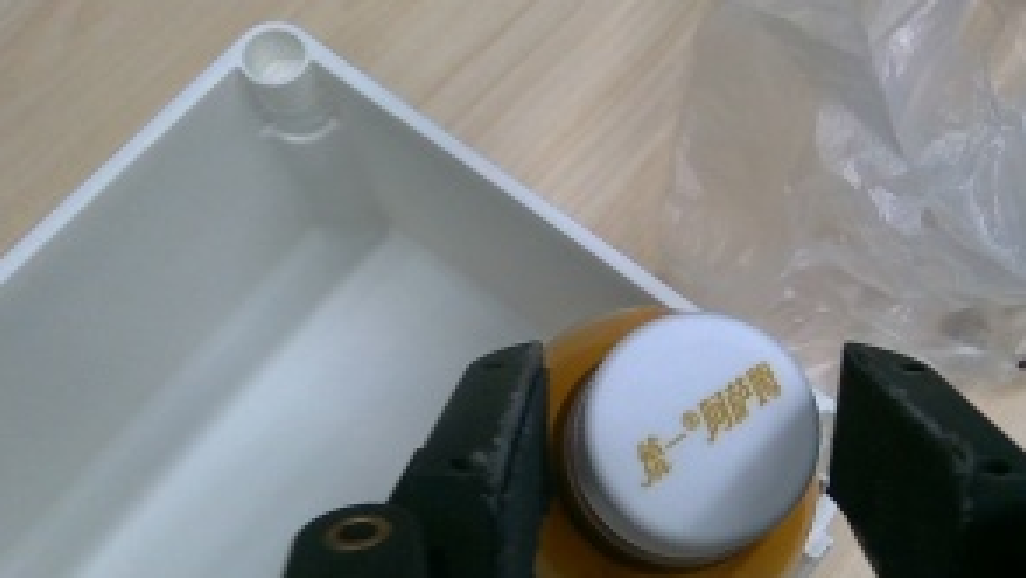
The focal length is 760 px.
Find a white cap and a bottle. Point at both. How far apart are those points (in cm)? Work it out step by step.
White cap: at (691, 453), depth ~ 8.8 cm
Bottle: at (674, 527), depth ~ 8.6 cm
Difference across the image ~ 0.8 cm
Depth difference = 8.8 - 8.6 = 0.2 cm
Distance = sqrt(difference across the image**2 + depth difference**2) = sqrt(0.8**2 + 0.2**2) = 0.8 cm
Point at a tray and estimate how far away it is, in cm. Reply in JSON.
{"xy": [176, 387], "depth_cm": 24.5}
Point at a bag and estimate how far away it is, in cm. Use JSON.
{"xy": [1020, 169], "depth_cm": 22.3}
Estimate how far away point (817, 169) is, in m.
0.201
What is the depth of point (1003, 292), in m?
0.221
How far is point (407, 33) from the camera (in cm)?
29.2
